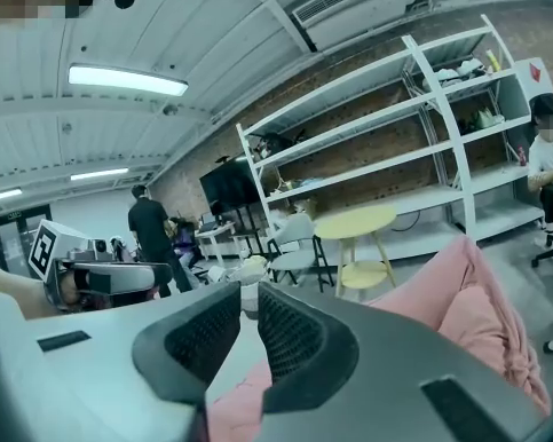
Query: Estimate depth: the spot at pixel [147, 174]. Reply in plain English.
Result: Along the camera's viewing axis, the spot at pixel [147, 174] is 4.09 m out.
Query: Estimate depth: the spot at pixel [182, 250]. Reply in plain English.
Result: Along the camera's viewing axis, the spot at pixel [182, 250] is 2.52 m out.
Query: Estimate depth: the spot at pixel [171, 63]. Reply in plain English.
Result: Along the camera's viewing axis, the spot at pixel [171, 63] is 1.27 m out.
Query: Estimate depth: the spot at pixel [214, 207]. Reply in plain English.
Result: Along the camera's viewing axis, the spot at pixel [214, 207] is 2.79 m out.
